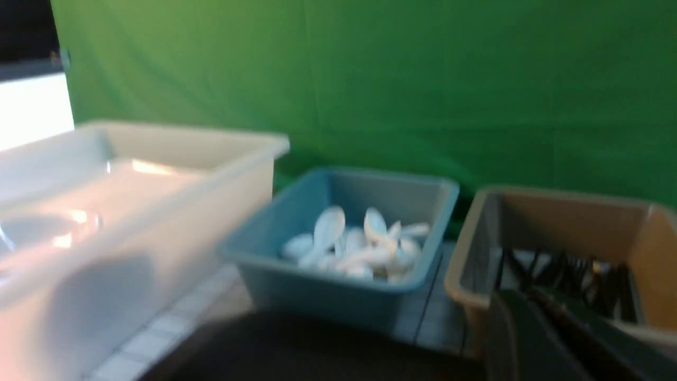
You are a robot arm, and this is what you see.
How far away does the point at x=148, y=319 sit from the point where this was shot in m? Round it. Depth: 0.53 metres.
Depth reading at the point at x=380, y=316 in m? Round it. About 0.49 metres.
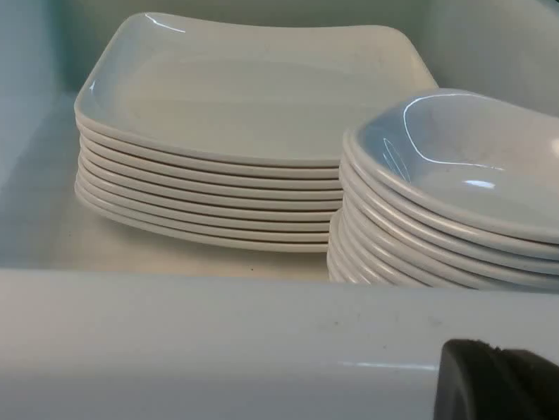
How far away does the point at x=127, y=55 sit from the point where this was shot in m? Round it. Depth: 0.51 metres.
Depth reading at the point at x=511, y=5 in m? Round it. About 0.43 metres.
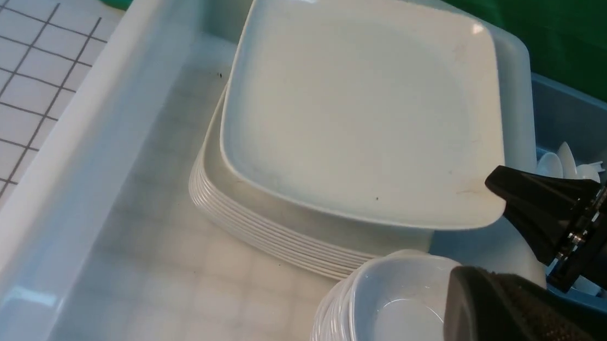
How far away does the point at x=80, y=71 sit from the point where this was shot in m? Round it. Depth: 0.54 metres.
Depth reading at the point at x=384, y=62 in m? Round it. About 0.50 metres.
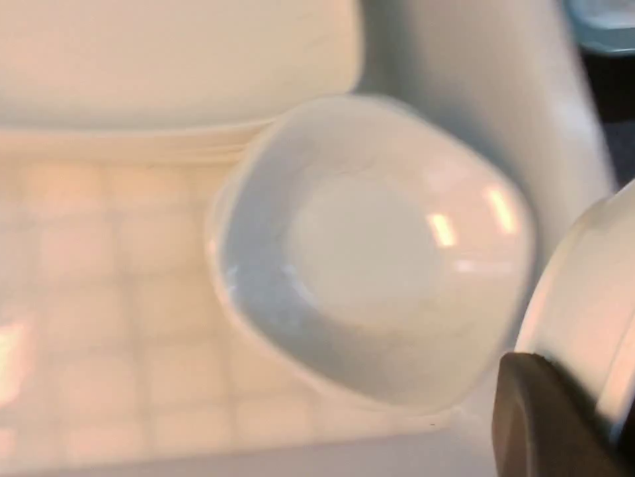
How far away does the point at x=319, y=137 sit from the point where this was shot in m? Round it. Depth: 0.26 metres.
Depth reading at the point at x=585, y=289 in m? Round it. About 0.11 metres.
